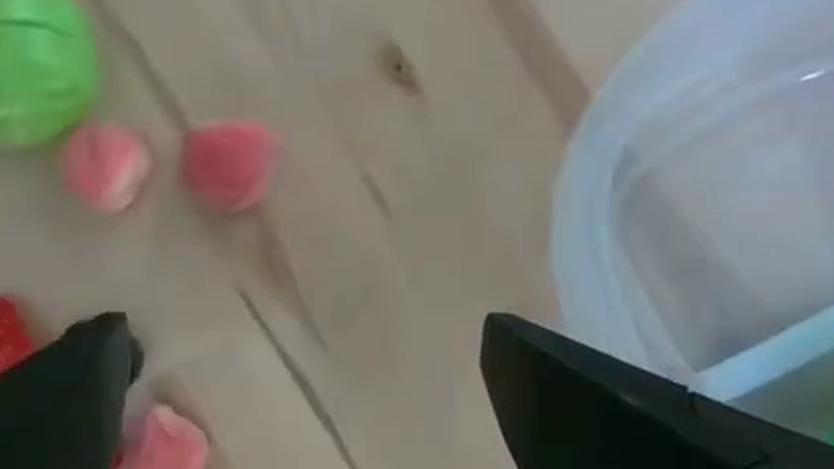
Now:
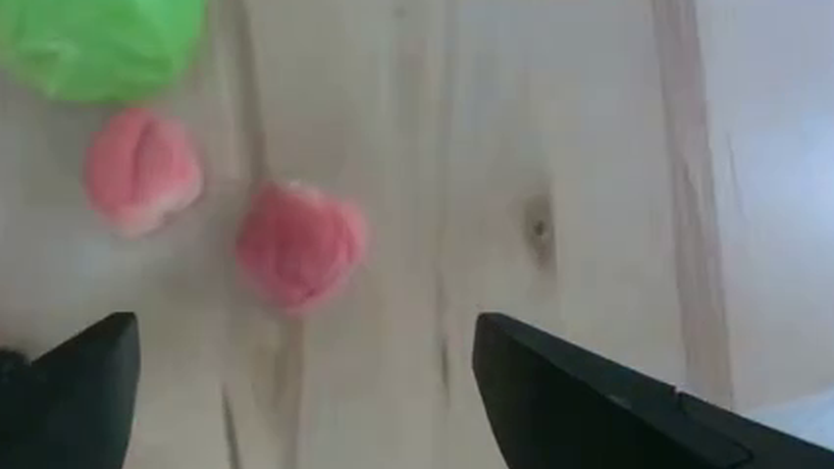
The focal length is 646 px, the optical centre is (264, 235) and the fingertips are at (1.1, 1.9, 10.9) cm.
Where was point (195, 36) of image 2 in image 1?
[92, 62]
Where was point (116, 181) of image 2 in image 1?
[90, 179]
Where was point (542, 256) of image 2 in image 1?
[410, 86]
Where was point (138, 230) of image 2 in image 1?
[122, 204]
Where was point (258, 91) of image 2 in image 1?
[158, 74]
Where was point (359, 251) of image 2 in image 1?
[272, 146]
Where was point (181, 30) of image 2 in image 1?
[77, 62]
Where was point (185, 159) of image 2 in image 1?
[125, 142]
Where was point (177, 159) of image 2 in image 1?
[119, 145]
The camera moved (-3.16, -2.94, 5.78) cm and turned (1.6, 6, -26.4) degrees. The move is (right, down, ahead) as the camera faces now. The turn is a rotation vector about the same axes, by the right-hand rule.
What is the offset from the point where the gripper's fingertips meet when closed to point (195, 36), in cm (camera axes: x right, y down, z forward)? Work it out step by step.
Match in image 1: (92, 62)
Lens distortion: small
Corrected for the turn = (92, 62) rotated by (-1.6, -6, 26.4) degrees = (116, 2)
Shift in x = 116 - 195 = -79 px
Pixels from centre = 116 - 264 = -148 px
Depth = (focal length * move right - pixels from centre * move ahead) / shift = (646 * (-3.16) - (-148) * 5.78) / (-79) = (-2041.36 - (-855.44)) / (-79) = -1185.92 / (-79) = 15.0 cm
Right of the camera = (x - centre x) * depth / focal length = (195 - 264) * 15.0 / 646 = -1.6 cm
Down from the camera = (y - centre y) * depth / focal length = (36 - 235) * 15.0 / 646 = -4.6 cm
Offset = (right, down, depth) - fingertips = (-1.6, -4.6, 15.0) - (1.1, 1.9, 10.9) = (-2.7, -6.5, 4.1) cm
Between the fingers? no
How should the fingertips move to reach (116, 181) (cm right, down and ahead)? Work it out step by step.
Match in image 1: (90, 179)
Lens distortion: small
Corrected for the turn = (90, 179) rotated by (-1.6, -6, 26.4) degrees = (59, 106)
Shift in y = 106 - 181 = -75 px
Pixels from centre = 106 - 235 = -129 px
Depth = (focal length * move down - pixels from centre * move ahead) / shift = (646 * (-2.94) - (-129) * 5.78) / (-75) = (-1899.24 - (-745.62)) / (-75) = -1153.62 / (-75) = 15.4 cm
Right of the camera = (x - centre x) * depth / focal length = (116 - 264) * 15.4 / 646 = -3.5 cm
Down from the camera = (y - centre y) * depth / focal length = (181 - 235) * 15.4 / 646 = -1.3 cm
Offset = (right, down, depth) - fingertips = (-3.5, -1.3, 15.4) - (1.1, 1.9, 10.9) = (-4.6, -3.2, 4.5) cm
Between the fingers? no
